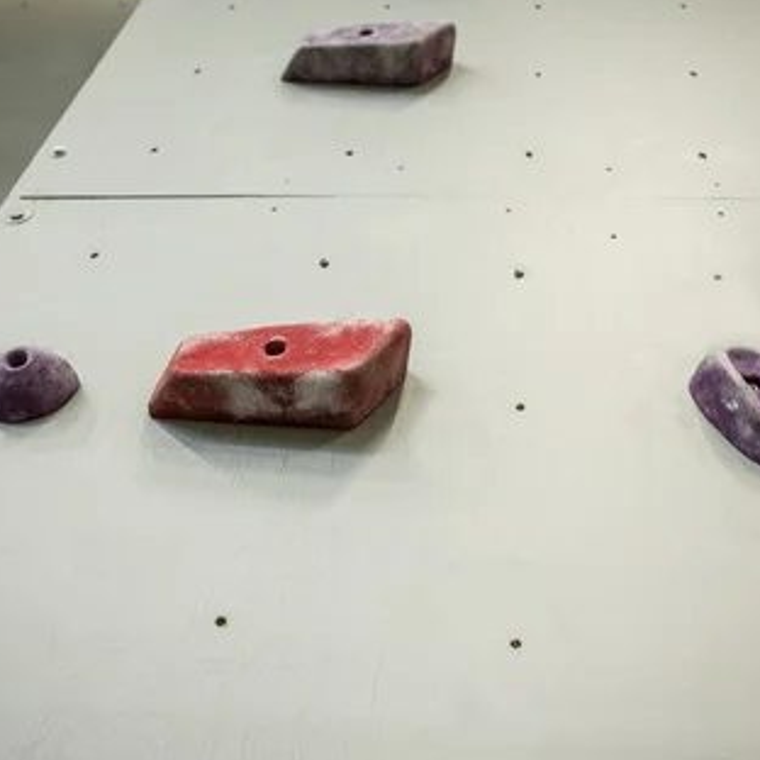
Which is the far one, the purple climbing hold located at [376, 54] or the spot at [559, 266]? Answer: purple climbing hold located at [376, 54]
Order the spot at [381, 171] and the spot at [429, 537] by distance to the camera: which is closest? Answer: spot at [429, 537]
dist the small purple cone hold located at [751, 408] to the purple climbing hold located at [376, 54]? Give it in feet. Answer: 2.5
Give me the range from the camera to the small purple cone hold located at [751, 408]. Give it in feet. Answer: 5.5
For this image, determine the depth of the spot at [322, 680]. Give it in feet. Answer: 4.9
